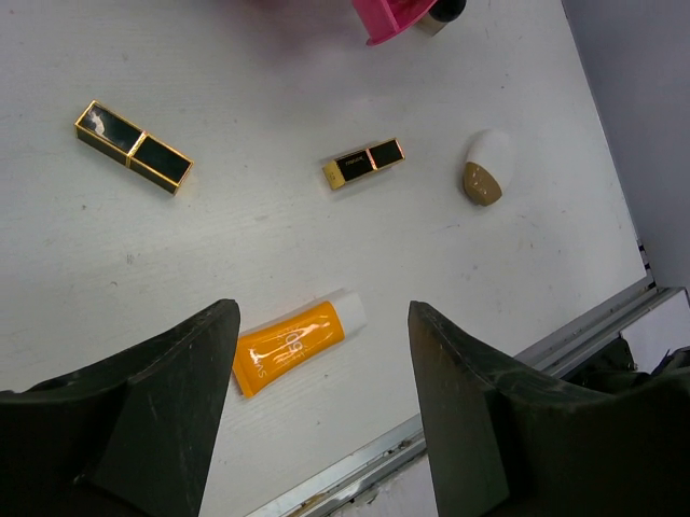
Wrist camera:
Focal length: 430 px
### How far is the fingertip position from the orange tube @ (272, 350)? I need it in mm.
180

